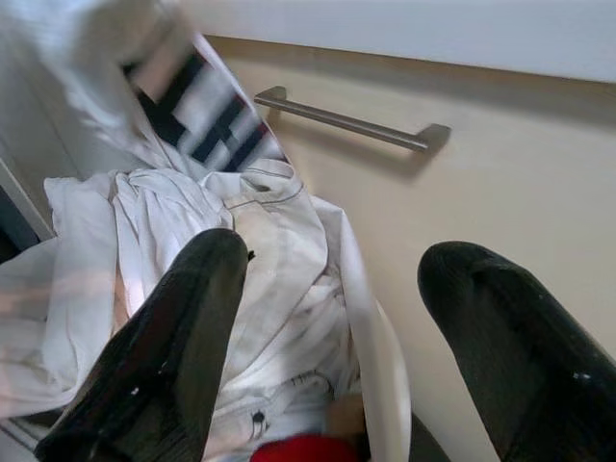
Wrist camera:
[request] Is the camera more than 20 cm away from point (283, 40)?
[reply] yes
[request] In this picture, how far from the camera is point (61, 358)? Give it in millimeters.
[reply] 279 mm
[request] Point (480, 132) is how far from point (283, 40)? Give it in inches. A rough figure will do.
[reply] 7 in
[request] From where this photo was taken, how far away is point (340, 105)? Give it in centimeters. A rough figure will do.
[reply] 33 cm
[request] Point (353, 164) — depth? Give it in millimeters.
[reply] 363 mm
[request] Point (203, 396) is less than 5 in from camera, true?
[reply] yes
